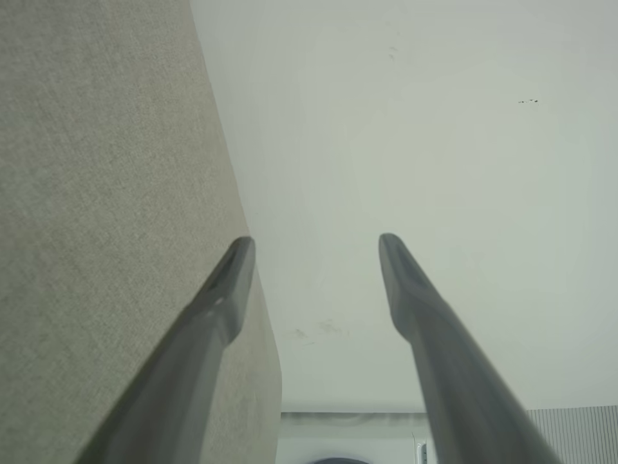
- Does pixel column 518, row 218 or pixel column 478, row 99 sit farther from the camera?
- Between pixel column 518, row 218 and pixel column 478, row 99, the one lying at greater depth is pixel column 518, row 218.
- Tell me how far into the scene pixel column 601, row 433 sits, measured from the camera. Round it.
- In camera coordinates, pixel column 601, row 433 has a depth of 95 cm.
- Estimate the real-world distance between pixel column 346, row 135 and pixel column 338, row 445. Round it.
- A straight line from pixel column 346, row 135 to pixel column 338, row 445 would be 111 cm long.
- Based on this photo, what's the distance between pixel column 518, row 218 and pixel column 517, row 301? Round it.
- Taking depth into account, pixel column 518, row 218 and pixel column 517, row 301 are 29 cm apart.
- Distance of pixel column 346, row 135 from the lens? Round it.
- Relative to the camera, pixel column 346, row 135 sits at a depth of 59 cm.
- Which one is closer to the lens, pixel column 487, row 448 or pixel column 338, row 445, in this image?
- In the depth comparison of pixel column 487, row 448 and pixel column 338, row 445, the closer one is pixel column 487, row 448.
